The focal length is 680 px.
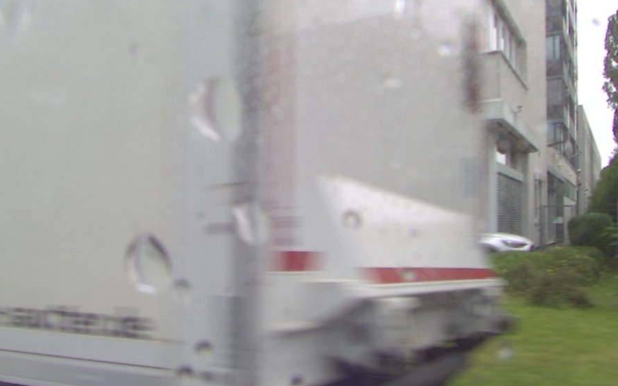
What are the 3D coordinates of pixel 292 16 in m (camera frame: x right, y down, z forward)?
(-0.05, -0.44, 1.81)

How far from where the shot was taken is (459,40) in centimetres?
337

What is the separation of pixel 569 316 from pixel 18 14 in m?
9.27

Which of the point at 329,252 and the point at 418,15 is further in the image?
the point at 418,15

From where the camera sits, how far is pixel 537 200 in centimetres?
2919

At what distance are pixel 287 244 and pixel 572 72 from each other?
70533 millimetres

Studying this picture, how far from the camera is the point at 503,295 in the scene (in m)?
3.20

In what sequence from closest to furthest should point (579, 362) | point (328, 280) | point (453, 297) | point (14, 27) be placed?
point (328, 280), point (14, 27), point (453, 297), point (579, 362)

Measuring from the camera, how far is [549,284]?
423 inches

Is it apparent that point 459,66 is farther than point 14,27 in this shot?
Yes

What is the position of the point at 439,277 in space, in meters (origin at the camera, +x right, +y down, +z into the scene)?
(0.45, 0.29, 2.53)

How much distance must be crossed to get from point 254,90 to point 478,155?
7.78ft

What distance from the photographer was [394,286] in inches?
83.6

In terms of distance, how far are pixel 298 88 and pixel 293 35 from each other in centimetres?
16

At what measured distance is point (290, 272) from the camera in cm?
172

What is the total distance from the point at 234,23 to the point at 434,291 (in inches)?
46.6

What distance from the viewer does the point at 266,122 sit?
65.0 inches

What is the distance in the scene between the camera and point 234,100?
153cm

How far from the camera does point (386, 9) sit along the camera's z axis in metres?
2.40

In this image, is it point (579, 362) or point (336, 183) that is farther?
point (579, 362)

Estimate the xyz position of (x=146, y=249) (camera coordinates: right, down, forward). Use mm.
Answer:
(-400, 131, 1641)

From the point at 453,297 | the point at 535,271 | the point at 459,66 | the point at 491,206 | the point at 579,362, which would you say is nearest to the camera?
the point at 453,297

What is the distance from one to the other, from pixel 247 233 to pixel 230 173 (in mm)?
146
